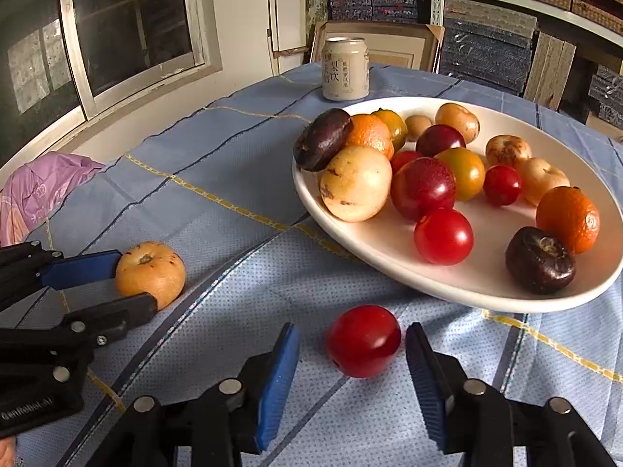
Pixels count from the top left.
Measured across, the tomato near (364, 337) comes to 3 centimeters.
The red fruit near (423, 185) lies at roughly 16 centimeters from the camera.
